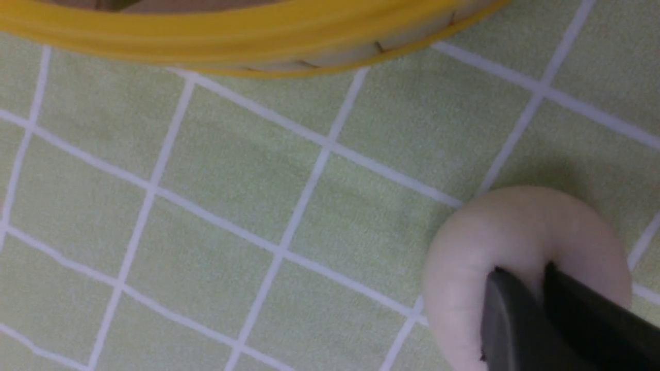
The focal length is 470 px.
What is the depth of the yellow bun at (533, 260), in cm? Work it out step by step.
Physical size ≈ 5.3 cm
Edges: (424, 309), (610, 227)
Size in the image = √((610 − 424)² + (309 − 227)²) = 203 px
Depth = focal length × physical size / size in the image = 470 × 5.3 / 203 = 12.3 cm
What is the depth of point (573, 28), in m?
0.131
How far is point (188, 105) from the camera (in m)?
0.152
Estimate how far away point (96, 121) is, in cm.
15.8
